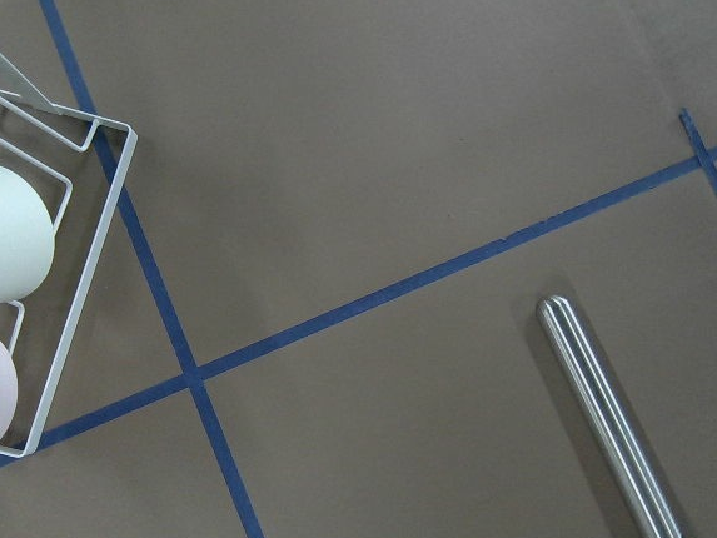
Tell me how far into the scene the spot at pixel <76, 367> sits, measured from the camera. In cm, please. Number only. 38.4
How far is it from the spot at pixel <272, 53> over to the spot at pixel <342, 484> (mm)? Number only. 307
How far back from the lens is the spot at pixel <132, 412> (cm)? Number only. 38.1
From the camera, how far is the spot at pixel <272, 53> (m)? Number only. 0.426
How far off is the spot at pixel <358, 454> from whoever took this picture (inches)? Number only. 15.2
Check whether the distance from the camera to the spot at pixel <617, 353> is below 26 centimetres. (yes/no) no
